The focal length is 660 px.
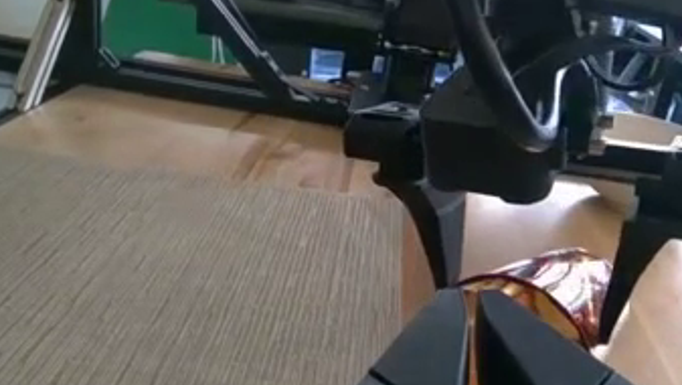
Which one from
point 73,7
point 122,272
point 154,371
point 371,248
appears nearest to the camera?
point 154,371

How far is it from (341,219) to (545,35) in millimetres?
314

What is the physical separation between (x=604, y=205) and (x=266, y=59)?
0.408 m

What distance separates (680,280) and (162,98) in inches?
22.98

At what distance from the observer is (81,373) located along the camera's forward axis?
0.340 metres

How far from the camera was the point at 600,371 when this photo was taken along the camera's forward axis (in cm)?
7.2

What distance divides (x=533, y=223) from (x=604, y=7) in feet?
1.339

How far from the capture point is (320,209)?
55.4cm

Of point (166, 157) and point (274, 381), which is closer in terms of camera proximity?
point (274, 381)

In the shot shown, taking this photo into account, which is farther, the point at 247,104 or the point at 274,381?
the point at 247,104

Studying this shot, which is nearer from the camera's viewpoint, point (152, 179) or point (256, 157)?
point (152, 179)

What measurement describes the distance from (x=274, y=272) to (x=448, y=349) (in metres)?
0.376

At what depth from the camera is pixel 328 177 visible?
625 millimetres

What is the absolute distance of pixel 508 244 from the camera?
53.4 cm

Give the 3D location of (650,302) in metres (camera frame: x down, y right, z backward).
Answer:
(0.083, 0.234, -0.471)

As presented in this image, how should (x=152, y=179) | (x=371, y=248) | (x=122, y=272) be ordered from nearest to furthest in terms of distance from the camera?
1. (x=122, y=272)
2. (x=371, y=248)
3. (x=152, y=179)

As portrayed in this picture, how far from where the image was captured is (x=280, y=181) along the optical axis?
0.600 metres

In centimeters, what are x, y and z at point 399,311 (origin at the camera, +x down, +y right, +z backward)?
(7.7, 3.9, -42.4)

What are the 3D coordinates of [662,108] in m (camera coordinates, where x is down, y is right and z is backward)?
(-0.373, 1.428, -2.775)

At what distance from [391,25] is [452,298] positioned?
0.614m

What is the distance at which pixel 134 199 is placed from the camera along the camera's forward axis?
52.8cm

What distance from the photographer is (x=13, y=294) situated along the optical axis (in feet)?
1.294

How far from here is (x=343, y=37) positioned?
0.958 metres
